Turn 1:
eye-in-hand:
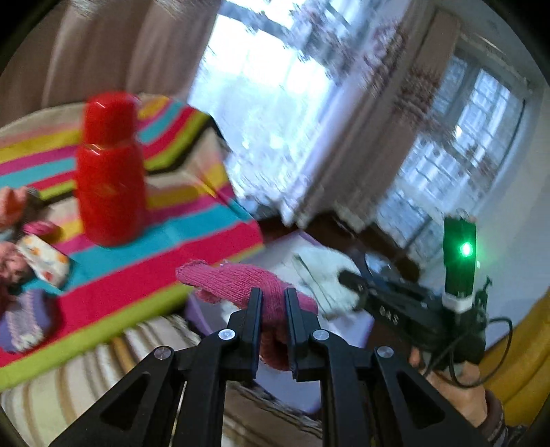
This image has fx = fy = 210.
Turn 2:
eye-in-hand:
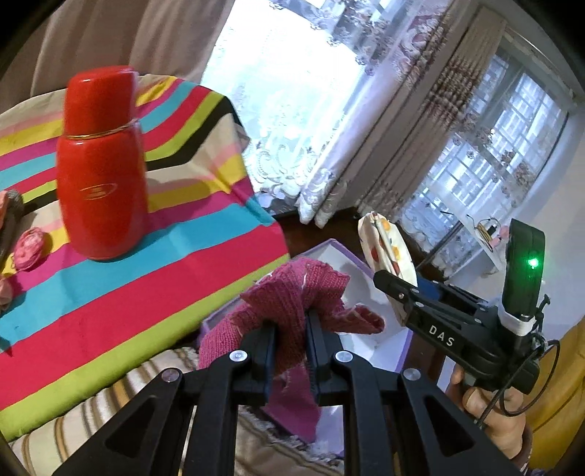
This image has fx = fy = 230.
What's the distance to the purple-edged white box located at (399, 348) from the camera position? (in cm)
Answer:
34.6 centimetres
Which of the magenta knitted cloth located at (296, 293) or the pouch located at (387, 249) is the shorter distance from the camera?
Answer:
the magenta knitted cloth
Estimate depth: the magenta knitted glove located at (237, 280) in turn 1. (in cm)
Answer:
12.7 centimetres
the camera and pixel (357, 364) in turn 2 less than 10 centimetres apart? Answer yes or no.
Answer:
yes
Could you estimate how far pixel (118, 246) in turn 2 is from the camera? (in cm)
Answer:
22.4 centimetres
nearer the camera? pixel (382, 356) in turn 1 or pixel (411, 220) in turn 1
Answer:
pixel (382, 356) in turn 1
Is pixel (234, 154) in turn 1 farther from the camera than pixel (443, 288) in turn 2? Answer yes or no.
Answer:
yes
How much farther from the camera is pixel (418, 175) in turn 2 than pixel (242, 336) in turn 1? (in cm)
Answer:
124.1 centimetres
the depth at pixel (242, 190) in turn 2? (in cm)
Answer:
39.6 centimetres
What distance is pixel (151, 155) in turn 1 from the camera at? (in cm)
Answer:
48.6 centimetres
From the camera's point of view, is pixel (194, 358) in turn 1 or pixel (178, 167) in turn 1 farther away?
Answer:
pixel (178, 167) in turn 1
